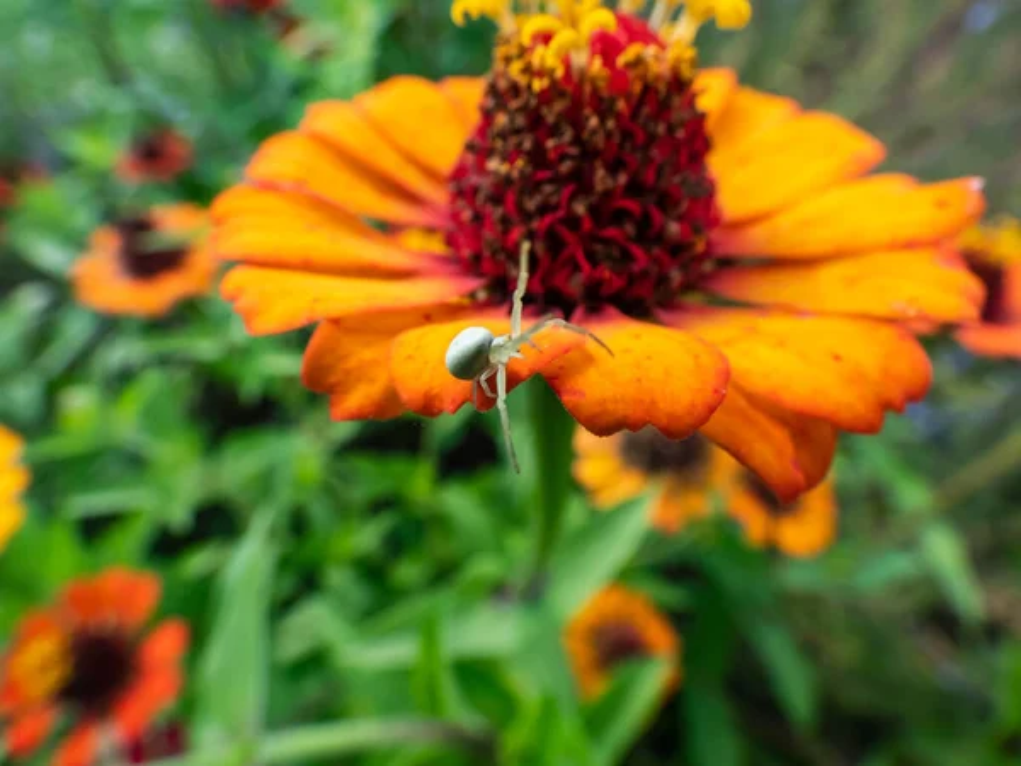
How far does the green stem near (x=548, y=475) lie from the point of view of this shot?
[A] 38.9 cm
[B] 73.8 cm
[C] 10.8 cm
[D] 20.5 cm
C
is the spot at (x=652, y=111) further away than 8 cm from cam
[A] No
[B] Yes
B
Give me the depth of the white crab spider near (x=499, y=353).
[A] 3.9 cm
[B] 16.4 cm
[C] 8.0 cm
C
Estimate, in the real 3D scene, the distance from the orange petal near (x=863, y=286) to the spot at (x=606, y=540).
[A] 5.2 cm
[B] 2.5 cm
A
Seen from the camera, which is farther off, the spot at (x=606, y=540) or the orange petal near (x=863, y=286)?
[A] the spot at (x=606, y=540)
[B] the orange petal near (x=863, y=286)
A
